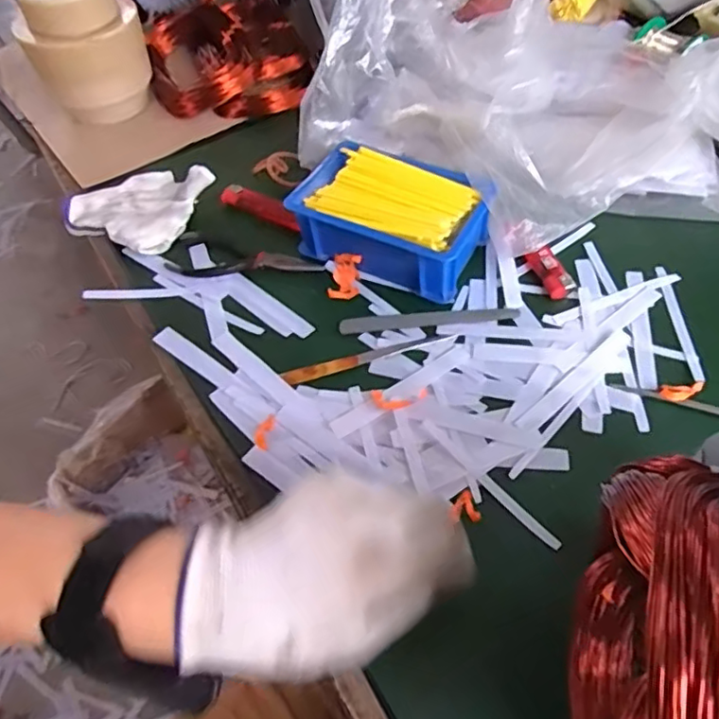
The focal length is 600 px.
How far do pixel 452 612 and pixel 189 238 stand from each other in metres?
0.38

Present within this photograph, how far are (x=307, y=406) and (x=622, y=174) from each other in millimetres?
319

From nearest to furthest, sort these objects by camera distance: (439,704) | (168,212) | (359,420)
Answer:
1. (439,704)
2. (359,420)
3. (168,212)

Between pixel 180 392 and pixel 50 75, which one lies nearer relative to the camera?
pixel 180 392

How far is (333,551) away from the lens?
258 millimetres

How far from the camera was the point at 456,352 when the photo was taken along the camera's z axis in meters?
0.43

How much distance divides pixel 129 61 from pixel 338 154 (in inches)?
11.08

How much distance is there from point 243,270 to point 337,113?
0.18m

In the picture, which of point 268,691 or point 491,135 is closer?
point 491,135

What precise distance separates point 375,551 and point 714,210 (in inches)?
16.83

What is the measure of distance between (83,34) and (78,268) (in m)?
1.30

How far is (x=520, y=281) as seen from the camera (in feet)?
1.55

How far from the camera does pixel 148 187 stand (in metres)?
0.55

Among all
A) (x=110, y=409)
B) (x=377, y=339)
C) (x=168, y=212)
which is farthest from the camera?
(x=110, y=409)

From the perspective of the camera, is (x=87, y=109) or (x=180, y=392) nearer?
(x=180, y=392)

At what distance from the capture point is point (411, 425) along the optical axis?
0.40 metres

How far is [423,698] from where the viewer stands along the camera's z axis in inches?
12.29

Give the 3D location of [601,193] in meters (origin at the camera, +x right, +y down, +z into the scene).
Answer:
(0.202, -0.138, 0.481)

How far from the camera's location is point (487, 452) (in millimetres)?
387

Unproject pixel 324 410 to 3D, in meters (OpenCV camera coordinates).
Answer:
(-0.023, 0.034, 0.417)

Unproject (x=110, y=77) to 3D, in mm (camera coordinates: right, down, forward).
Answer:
(-257, -293, 625)

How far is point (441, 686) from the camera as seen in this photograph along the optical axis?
1.025 ft

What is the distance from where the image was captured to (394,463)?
0.39 metres
